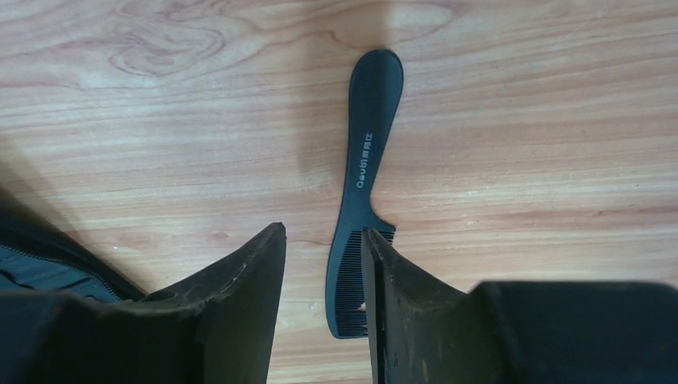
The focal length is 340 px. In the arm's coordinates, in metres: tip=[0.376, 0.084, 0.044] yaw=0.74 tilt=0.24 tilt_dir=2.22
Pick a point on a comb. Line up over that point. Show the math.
Comb: at (375, 90)
Spot straight below the gripper: (322, 191)
Gap right in the picture ≈ 0.023 m
Gap up in the picture ≈ 0.052 m
Picture right, in the arm's axes = (cos(yaw), sin(yaw)) = (cos(0.74), sin(0.74)) = (0.738, 0.674)
Picture up, in the arm's axes = (-sin(yaw), cos(yaw)) = (-0.674, 0.738)
Move = gap right × picture right + gap up × picture up = 0.023 × (0.738, 0.674) + 0.052 × (-0.674, 0.738) = (-0.018, 0.054) m
New position = tip + move = (0.376, 0.084) + (-0.018, 0.054) = (0.358, 0.138) m
Length of the move = √((-0.018)² + 0.054²) = 0.057 m
Already lined up (within 0.02 m)? 0.057 ≥ 0.02, so no
